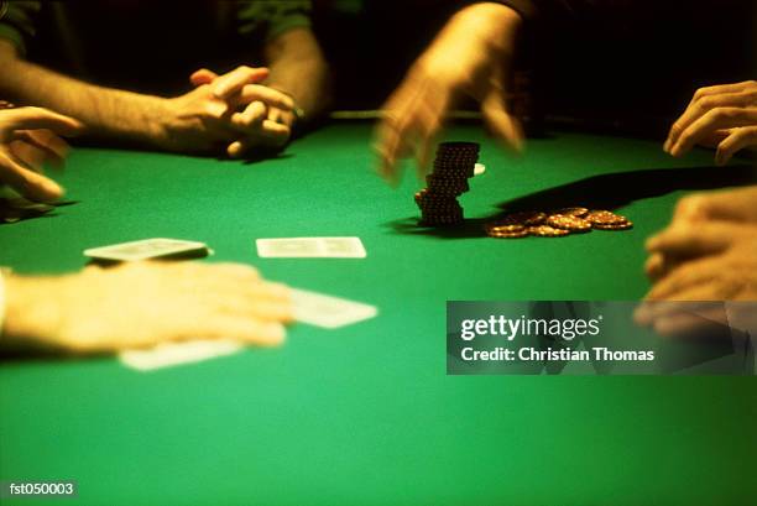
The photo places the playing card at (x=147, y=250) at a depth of 113.6 centimetres.
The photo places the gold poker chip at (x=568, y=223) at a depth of 122.3 centimetres.
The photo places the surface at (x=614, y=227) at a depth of 122.2 centimetres.
